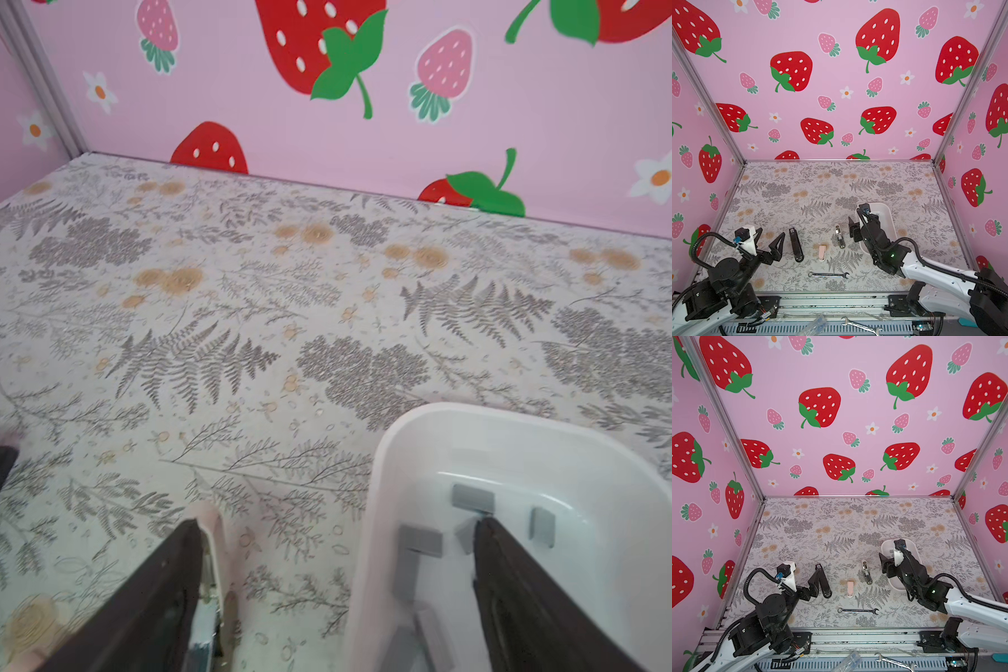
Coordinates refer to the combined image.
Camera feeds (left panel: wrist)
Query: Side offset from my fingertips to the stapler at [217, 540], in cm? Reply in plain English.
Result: The off-center distance of the stapler at [217, 540] from the gripper centerline is 6.2 cm left.
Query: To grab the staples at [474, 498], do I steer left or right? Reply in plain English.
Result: To reach the staples at [474, 498], the hand has to go right.
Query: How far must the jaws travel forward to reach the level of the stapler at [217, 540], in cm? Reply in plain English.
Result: In the pointing direction, the distance still to close between the jaws and the stapler at [217, 540] is 6.9 cm.
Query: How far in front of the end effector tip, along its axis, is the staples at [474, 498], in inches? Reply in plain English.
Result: In the gripper's forward direction, the gap from the tips to the staples at [474, 498] measures 4.6 in.
